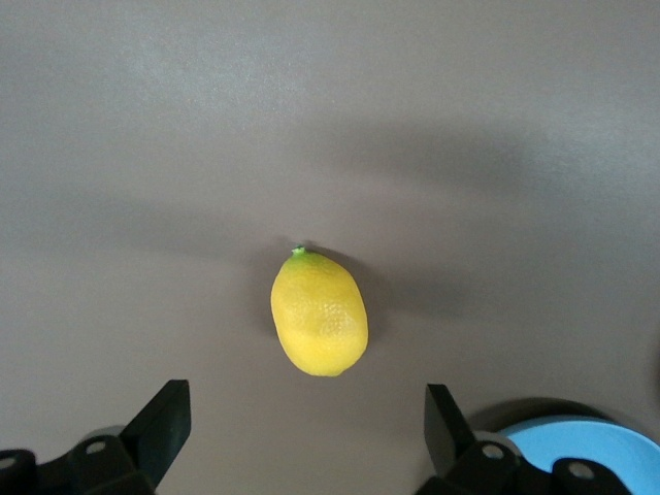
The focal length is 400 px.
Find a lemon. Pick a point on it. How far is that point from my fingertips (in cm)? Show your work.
Where the fingertips would meet: at (308, 403), depth ≈ 16.4 cm
Lemon: at (319, 315), depth ≈ 25.0 cm
Forward = object depth - fingertip depth = 25.0 - 16.4 = 8.6 cm
Right of the fingertips ≈ 0.2 cm
Down from the fingertips ≈ -2.3 cm
Distance = √(forward² + right² + down²) = √(8.6² + 0.2² + (-2.3)²) = 8.9 cm
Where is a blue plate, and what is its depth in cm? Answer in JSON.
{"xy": [588, 444], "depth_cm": 33.4}
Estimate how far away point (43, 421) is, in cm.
35.3
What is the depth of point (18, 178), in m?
0.282
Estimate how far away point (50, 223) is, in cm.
29.2
